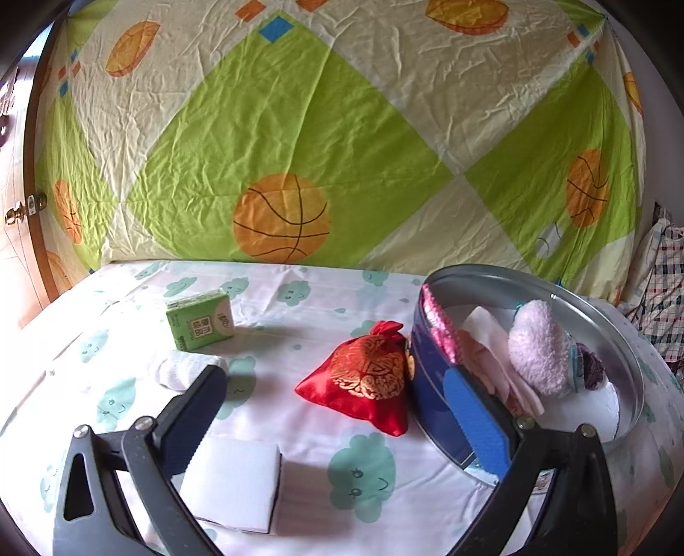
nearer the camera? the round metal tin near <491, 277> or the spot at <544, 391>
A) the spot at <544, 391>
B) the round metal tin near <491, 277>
A)
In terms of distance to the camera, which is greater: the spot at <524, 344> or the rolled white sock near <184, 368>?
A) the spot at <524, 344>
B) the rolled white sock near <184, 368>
B)
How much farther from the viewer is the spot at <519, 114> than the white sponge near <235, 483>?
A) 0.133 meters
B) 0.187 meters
A)
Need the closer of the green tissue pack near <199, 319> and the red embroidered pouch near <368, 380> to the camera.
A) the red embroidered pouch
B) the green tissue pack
A)
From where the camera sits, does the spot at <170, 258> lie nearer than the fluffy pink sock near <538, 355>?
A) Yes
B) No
B)
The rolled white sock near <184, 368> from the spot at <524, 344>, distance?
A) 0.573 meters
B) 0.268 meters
B)
